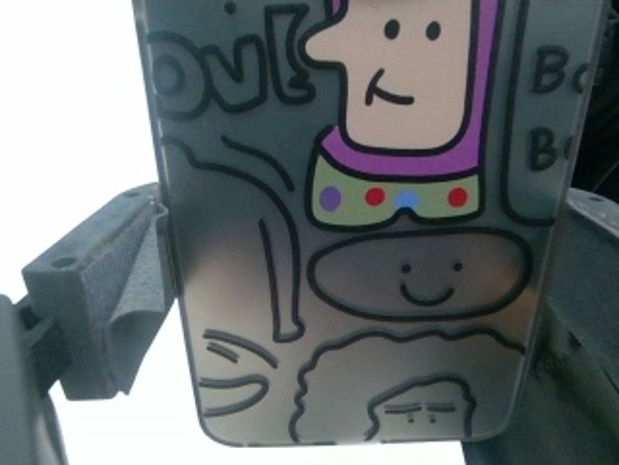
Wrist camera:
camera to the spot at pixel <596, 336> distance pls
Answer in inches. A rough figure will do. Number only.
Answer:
3
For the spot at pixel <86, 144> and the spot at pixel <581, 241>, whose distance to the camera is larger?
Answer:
spot at pixel <86, 144>
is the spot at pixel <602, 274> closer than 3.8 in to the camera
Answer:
Yep.
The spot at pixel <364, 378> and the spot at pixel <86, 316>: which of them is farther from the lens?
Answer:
spot at pixel <364, 378>
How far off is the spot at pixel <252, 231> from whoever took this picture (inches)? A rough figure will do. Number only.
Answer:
3
